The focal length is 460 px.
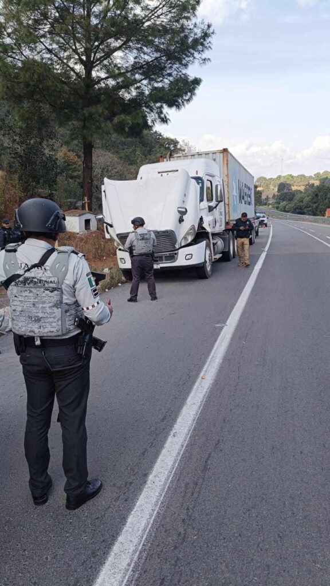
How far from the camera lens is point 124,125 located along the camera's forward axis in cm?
1828

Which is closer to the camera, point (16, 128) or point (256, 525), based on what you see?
point (256, 525)

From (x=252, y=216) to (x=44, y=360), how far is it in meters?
23.6

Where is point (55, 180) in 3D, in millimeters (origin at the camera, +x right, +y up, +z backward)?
(-5180, 5343, -22016)

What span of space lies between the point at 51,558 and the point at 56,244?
6.02ft

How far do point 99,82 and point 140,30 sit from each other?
8.12ft

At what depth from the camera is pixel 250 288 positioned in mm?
10664

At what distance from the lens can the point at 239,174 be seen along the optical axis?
1931cm

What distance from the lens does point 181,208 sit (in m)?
10.9

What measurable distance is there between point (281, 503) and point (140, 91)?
62.9 feet

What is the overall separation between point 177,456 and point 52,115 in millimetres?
18639

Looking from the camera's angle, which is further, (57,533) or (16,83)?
(16,83)

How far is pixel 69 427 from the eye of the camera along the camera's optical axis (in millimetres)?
2932

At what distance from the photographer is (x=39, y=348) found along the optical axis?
2.80 m

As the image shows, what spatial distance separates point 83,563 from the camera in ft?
8.06

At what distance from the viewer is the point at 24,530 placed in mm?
2760

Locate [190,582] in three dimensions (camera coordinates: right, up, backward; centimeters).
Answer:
(13, -145, -231)

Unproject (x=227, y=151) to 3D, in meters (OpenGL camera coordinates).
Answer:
(2.13, 4.83, -15.88)

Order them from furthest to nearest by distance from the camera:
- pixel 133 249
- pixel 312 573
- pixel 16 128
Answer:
pixel 16 128 > pixel 133 249 > pixel 312 573

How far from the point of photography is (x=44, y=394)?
2914mm

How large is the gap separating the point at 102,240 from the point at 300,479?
49.9ft

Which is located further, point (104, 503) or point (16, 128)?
point (16, 128)

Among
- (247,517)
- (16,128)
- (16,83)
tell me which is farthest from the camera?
(16,128)
